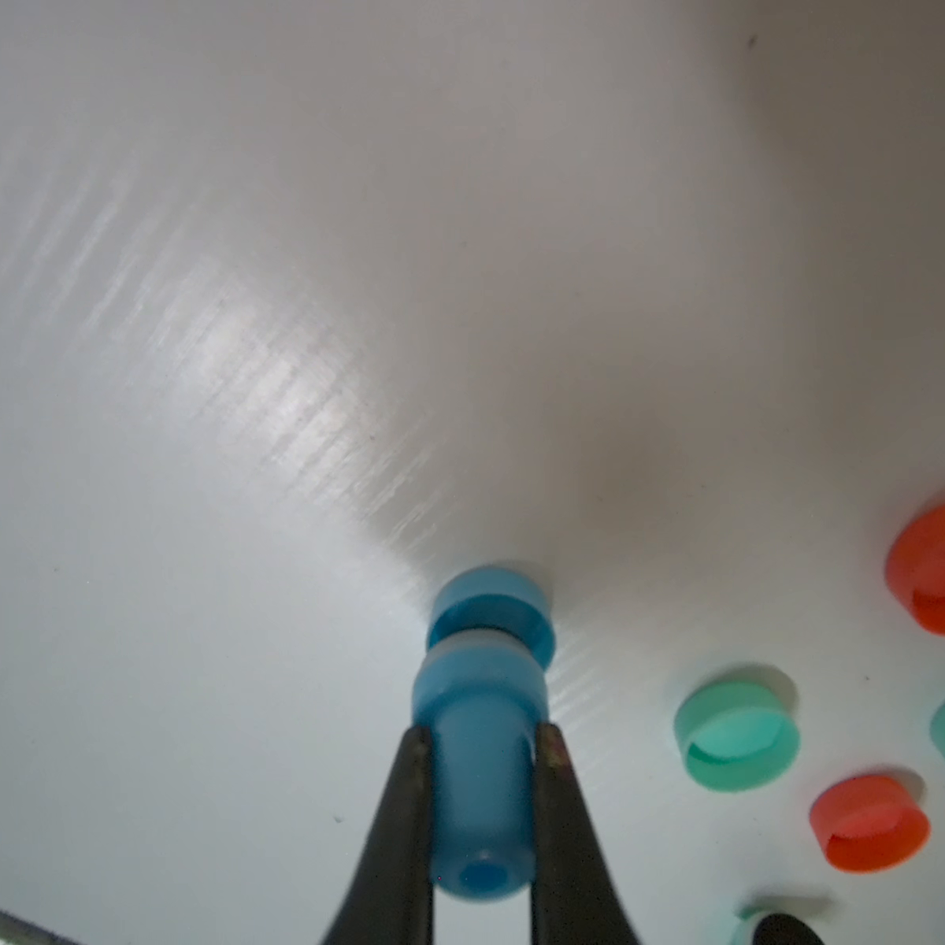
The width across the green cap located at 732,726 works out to 0.026 meters.
